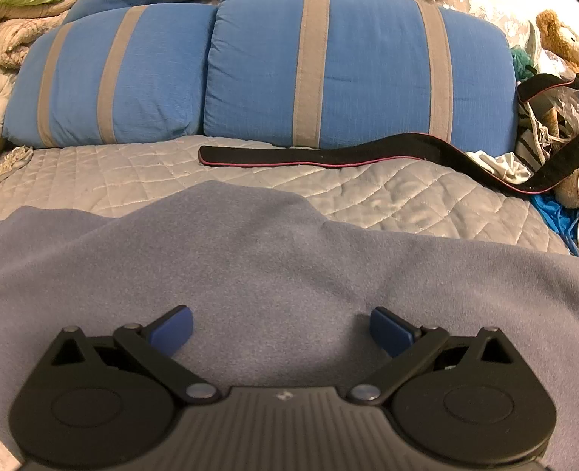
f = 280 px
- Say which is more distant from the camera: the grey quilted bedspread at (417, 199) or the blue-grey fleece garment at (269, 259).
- the grey quilted bedspread
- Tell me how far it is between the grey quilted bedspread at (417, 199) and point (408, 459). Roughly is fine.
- about 30 cm
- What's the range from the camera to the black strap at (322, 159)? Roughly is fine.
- about 38 cm
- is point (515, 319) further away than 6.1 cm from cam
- yes
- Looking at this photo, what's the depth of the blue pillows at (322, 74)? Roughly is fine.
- about 39 cm
